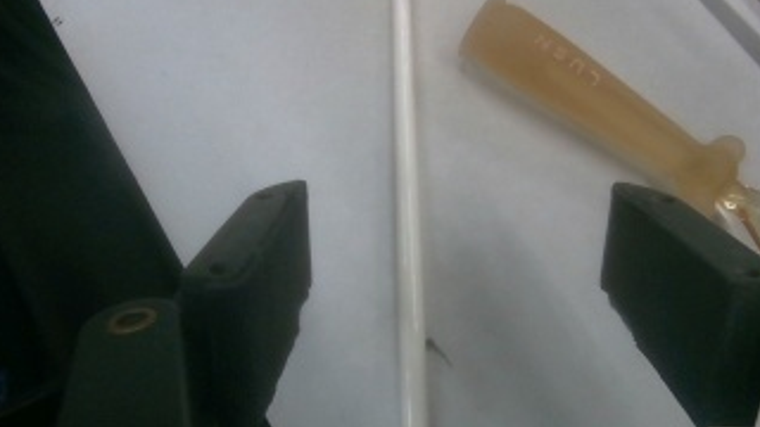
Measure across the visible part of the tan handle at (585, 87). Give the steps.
True span ≈ 7.8 cm
Endpoints: (478, 17), (732, 183)
Apparent span = √((732 - 478)² + (183 - 17)²) = 303 px
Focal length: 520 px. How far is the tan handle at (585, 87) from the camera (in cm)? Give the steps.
Depth = focal length × true span / apparent span = 520 × 7.8 / 303 = 13.4 cm
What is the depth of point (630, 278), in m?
0.088
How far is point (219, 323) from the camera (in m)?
0.067
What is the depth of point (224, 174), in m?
0.147
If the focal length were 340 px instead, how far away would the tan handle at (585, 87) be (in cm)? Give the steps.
Depth = focal length × true span / apparent span = 340 × 7.8 / 303 = 8.8 cm
